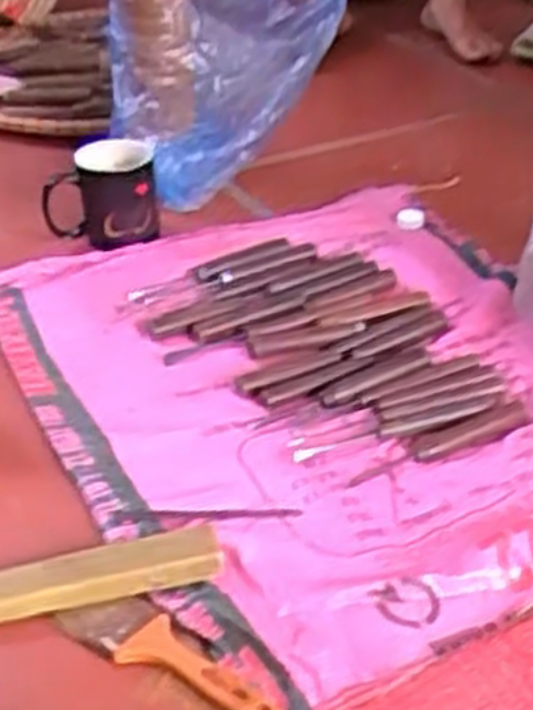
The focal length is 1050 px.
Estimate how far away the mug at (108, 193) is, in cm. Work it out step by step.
Endpoints: (41, 196), (158, 197)
Real span ≈ 12.4 cm
Apparent span = sqrt((158 - 41)^2 + (197 - 196)^2) = 117 px
Distance from the camera = focal length * real span / apparent span = 1050 * 12.4 / 117 = 111.3 cm
